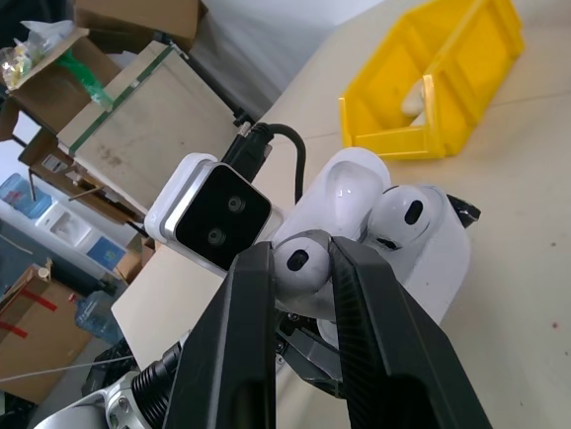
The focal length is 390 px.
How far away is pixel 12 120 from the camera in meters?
1.08

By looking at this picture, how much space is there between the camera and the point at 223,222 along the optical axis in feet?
0.58

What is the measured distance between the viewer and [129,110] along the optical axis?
42.10 inches

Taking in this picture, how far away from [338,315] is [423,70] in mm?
416

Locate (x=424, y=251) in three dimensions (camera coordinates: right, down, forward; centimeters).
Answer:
(4.9, 1.3, 13.7)

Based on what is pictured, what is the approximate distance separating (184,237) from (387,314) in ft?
0.40

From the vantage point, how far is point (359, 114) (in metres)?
0.39

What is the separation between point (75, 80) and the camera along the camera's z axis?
1.00 m

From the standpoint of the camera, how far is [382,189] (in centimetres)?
14.0

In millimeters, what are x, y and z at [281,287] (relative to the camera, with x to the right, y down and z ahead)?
(-1, 19, 100)

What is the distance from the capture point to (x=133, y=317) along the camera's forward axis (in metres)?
0.61

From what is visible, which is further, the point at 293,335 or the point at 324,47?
the point at 324,47

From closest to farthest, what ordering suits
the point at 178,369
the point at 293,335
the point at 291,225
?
the point at 178,369 < the point at 291,225 < the point at 293,335

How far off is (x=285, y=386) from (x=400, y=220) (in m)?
0.21

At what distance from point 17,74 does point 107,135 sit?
0.24 m

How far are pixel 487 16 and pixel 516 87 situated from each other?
0.06m

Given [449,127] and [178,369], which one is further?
[449,127]

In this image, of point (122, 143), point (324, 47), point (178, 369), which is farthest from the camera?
point (122, 143)

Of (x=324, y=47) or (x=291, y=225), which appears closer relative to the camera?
(x=291, y=225)

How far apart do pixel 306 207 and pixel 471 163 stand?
0.760 feet

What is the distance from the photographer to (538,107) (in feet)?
1.00

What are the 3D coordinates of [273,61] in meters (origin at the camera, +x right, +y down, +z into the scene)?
(-0.037, -0.461, 1.182)

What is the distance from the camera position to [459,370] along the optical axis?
0.06m
